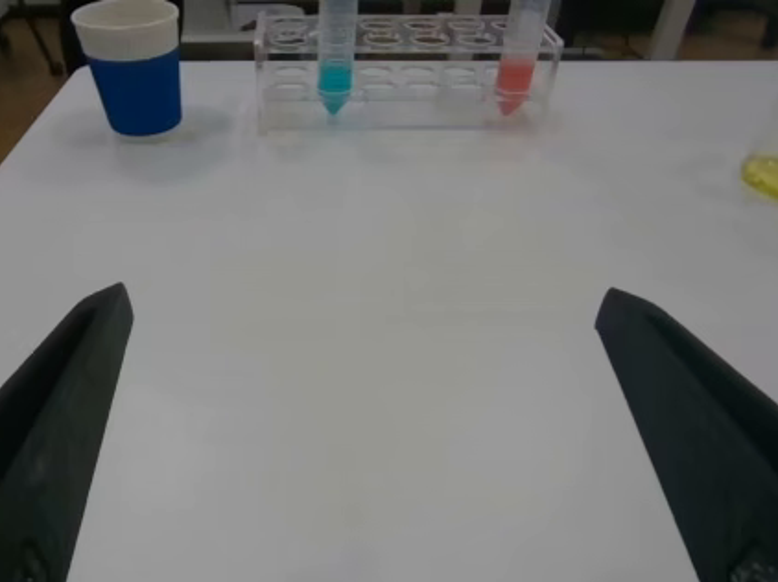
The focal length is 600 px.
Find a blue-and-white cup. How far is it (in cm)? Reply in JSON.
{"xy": [129, 30], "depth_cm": 41.3}
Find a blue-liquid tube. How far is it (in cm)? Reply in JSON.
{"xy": [334, 98], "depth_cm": 48.0}
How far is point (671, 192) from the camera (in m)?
0.432
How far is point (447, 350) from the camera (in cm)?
31.4
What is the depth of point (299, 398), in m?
0.291
